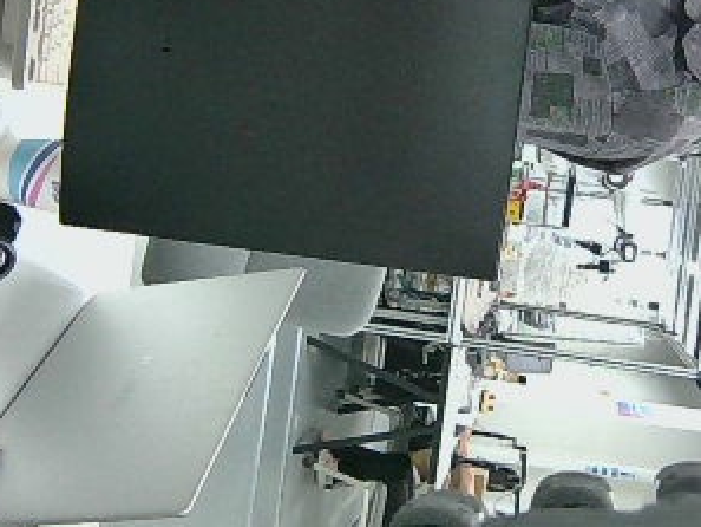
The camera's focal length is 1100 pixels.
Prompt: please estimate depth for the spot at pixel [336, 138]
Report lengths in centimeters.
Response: 76.5 centimeters

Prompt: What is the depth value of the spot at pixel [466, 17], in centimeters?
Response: 73.7 centimeters

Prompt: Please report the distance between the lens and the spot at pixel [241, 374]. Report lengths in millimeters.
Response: 876 millimeters

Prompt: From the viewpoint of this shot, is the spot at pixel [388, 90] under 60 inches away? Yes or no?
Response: yes

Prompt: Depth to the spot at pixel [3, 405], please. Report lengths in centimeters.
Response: 92.1 centimeters

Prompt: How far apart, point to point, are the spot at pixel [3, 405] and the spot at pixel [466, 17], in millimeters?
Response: 487 millimeters

